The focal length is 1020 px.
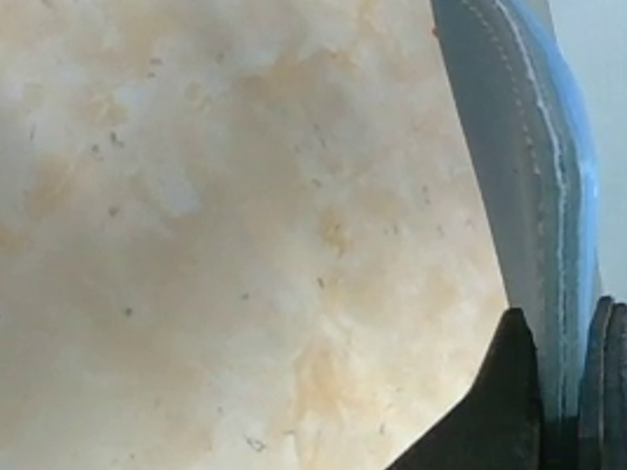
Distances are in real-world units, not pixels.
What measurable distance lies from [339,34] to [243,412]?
0.134 m

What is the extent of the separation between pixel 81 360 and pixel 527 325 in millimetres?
153

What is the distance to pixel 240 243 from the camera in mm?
302

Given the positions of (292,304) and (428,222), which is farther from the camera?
(428,222)

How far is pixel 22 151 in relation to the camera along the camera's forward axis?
26.7cm

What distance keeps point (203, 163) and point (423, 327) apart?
0.306 ft

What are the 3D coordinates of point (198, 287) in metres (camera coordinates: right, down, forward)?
(-0.029, 0.014, 0.289)

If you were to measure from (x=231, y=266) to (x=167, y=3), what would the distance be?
3.05 inches

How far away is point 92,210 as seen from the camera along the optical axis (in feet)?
0.903

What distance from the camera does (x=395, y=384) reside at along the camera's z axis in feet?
1.071

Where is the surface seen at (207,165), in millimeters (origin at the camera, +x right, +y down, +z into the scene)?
(-28, -20, 302)

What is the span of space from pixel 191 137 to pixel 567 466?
0.738ft

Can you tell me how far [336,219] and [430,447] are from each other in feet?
0.772

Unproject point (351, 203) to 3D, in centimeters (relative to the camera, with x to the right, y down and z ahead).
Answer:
(1.3, -1.0, 33.4)

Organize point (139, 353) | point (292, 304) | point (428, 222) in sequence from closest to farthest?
point (139, 353), point (292, 304), point (428, 222)

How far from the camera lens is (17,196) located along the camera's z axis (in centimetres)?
26.3

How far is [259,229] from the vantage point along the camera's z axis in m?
0.308

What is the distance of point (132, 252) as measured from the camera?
279 mm

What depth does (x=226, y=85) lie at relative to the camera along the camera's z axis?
31.3cm

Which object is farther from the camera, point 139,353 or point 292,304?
point 292,304

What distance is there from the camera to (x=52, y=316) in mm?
261

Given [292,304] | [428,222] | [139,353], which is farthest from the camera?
[428,222]
